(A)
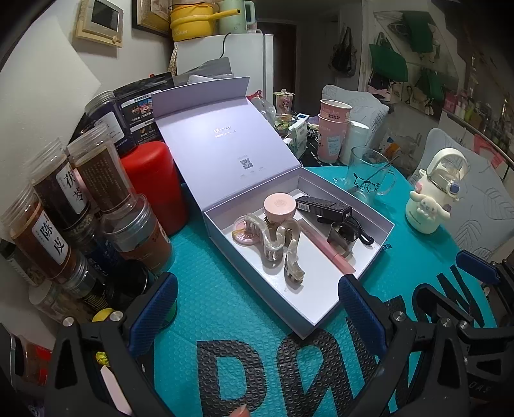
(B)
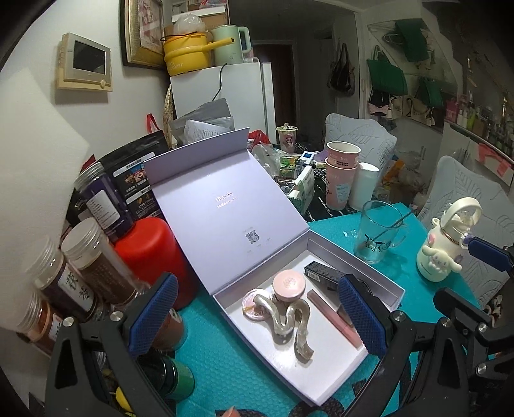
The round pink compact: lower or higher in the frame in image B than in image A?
lower
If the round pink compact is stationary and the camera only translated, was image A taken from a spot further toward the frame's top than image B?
no
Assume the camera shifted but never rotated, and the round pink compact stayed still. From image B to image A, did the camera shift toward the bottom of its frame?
yes
